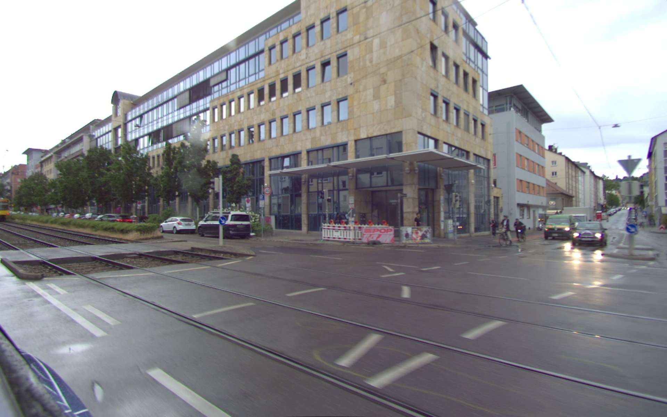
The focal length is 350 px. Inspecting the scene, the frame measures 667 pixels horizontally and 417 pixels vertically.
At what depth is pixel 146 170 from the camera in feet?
151

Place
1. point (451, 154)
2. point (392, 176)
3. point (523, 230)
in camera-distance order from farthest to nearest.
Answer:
point (523, 230) → point (392, 176) → point (451, 154)

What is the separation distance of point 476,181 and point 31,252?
30859mm

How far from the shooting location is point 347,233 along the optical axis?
1001 inches

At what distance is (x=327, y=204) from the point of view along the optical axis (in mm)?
26910

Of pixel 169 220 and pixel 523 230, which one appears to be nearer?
pixel 523 230

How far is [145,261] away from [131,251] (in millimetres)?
2908

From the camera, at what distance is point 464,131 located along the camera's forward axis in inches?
1138

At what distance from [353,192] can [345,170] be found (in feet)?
6.07

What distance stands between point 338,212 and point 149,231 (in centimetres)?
1232

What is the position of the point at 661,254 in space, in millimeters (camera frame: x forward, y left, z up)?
(14625, -14070, -1932)

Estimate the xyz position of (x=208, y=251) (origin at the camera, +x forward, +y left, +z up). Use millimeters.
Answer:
(13265, 4594, -1653)

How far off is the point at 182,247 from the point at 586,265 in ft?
47.6

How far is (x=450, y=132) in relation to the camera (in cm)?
2673

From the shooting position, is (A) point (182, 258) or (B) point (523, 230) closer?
(A) point (182, 258)

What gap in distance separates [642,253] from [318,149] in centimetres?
2020

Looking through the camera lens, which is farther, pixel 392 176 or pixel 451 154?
pixel 392 176

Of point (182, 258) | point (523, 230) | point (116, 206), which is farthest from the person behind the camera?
point (116, 206)

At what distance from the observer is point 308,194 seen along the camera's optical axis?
28309 millimetres

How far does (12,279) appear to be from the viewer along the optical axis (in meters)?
7.44

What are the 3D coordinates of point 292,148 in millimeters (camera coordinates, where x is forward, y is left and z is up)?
(29435, 3040, 4827)

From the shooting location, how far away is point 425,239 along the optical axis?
66.6ft

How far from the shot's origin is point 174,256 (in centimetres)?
1192
